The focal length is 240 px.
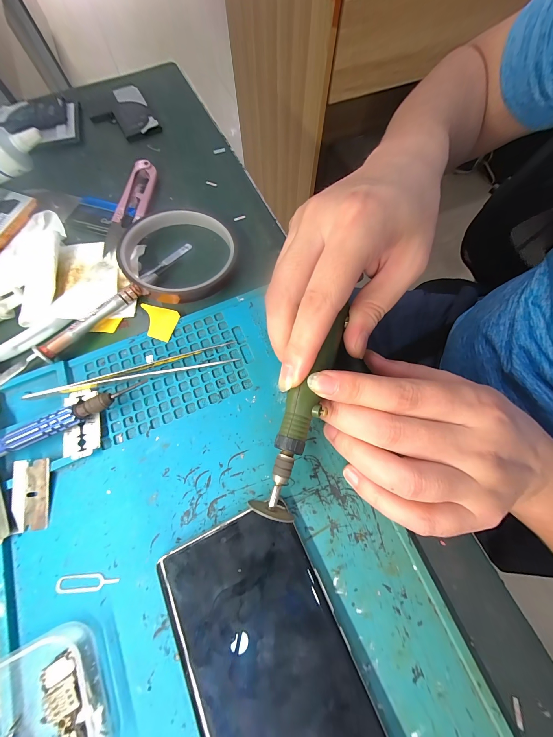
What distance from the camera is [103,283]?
178mm

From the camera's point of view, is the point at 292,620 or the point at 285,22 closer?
the point at 292,620

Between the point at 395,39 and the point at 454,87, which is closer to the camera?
the point at 454,87

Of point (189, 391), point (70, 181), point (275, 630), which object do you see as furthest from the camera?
point (70, 181)

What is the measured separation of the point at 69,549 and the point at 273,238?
0.820 ft

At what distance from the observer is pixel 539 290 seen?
0.255m

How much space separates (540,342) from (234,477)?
31.7 cm

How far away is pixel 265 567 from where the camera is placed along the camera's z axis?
0.409 ft

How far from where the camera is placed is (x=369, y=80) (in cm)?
46.6

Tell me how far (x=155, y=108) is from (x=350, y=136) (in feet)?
4.016

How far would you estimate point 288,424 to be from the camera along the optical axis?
0.129 m

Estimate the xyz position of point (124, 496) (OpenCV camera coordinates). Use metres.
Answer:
(-0.091, 0.076, 0.144)

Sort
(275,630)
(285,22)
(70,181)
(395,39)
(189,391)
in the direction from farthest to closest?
(285,22), (395,39), (70,181), (189,391), (275,630)

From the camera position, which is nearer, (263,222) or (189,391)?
(189,391)

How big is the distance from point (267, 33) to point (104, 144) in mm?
958

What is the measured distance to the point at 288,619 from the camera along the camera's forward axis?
118 millimetres

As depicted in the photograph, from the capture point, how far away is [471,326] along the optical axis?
315 millimetres

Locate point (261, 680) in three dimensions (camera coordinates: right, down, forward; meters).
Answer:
(-0.007, 0.144, 0.111)

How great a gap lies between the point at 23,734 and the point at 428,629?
19.6cm

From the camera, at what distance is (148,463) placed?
14.9cm

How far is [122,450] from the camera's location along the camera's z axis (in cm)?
15.1

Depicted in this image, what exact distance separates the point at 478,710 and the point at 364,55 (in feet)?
2.593

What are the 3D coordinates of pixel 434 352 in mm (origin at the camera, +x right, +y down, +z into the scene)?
(253, -25, 384)
